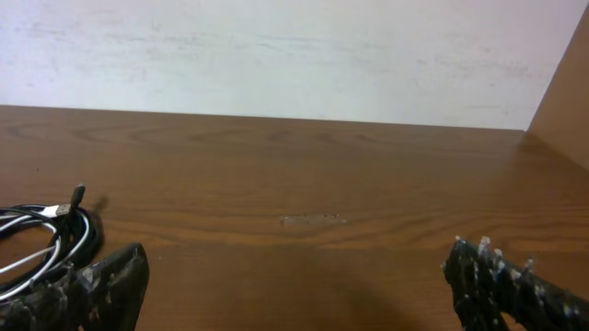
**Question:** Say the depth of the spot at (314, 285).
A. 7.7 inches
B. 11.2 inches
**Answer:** B.

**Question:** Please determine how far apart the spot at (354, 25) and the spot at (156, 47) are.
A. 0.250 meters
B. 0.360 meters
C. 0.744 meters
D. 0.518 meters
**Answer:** B.

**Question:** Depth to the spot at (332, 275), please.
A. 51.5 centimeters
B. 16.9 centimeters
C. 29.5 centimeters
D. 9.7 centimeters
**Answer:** C.

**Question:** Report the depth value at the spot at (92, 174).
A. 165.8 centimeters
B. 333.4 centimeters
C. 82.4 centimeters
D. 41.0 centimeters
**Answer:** D.

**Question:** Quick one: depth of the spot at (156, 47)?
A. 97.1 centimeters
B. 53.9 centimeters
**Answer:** B.

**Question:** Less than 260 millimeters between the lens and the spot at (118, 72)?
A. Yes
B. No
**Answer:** B.

